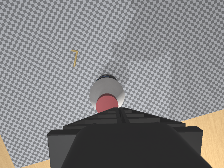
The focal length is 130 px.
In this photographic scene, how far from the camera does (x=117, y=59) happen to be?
0.353m

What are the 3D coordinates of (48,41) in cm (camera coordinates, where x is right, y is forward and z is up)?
(-17.1, 33.9, 11.3)

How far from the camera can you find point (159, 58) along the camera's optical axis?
35.8 centimetres

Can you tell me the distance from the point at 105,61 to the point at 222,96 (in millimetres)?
366

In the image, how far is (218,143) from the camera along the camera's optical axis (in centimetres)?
126.7

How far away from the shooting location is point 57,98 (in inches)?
14.22

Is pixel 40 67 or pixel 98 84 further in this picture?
pixel 40 67

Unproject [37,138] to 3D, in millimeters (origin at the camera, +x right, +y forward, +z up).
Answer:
(-222, 375, -162)

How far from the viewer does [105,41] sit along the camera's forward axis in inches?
13.58

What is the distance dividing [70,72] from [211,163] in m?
1.701

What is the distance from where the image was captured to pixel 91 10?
0.333 meters

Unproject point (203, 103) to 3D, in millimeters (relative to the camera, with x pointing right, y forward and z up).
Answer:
(276, 382, -61)

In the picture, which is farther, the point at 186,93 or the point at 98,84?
the point at 186,93

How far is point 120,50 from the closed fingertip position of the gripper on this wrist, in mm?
257

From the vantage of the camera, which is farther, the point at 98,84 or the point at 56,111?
the point at 56,111

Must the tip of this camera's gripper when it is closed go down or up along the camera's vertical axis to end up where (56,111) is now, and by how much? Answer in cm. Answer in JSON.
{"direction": "down", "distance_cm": 5.2}

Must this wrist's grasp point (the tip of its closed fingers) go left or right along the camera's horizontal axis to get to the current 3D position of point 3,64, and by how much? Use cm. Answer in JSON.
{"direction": "left", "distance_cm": 30.1}

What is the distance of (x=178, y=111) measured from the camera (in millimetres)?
383

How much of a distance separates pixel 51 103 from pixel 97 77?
15.1cm

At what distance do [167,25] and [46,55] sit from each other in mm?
340

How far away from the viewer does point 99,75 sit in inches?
14.06

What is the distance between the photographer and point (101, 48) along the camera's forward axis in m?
0.347

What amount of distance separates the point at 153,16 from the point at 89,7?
173mm

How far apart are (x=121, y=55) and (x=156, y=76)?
0.386 ft

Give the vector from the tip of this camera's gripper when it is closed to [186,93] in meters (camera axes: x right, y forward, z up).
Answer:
(0.215, 0.251, 0.001)
